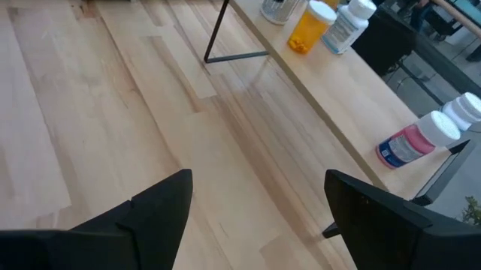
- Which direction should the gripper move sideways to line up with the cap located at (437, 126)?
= right
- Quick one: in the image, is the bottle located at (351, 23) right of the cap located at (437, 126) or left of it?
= left
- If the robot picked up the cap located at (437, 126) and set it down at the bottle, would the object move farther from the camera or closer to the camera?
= farther
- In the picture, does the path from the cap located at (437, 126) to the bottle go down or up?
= up
